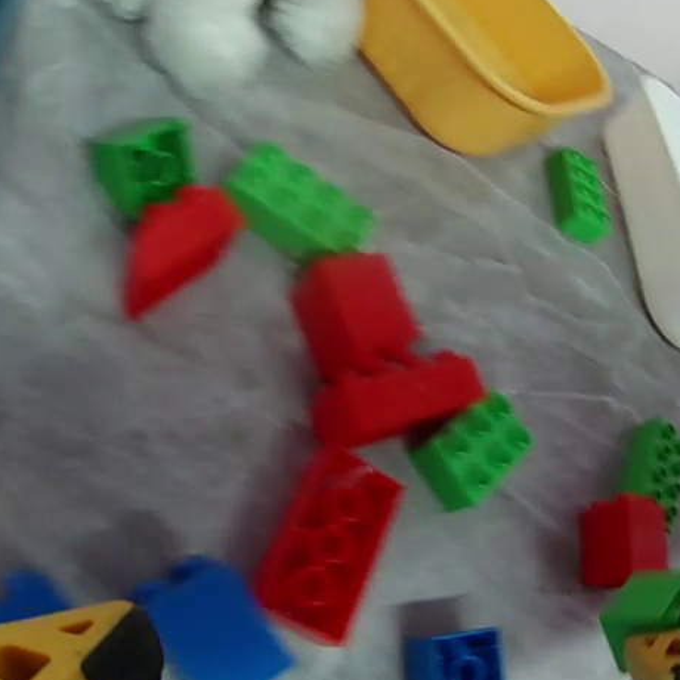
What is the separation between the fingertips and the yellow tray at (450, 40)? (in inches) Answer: About 11.2 in.
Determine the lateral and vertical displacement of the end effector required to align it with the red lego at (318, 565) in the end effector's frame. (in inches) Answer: Left: 1.5 in, down: 2.8 in.
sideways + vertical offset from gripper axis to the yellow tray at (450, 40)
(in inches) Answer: Right: 0.5 in, up: 3.3 in.
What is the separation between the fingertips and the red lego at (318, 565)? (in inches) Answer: About 4.4 in.
